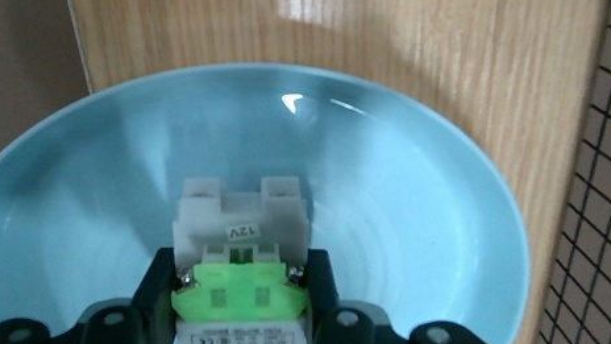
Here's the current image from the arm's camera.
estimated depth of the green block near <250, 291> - 14 centimetres
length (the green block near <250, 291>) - 4 centimetres
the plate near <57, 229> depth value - 15 centimetres
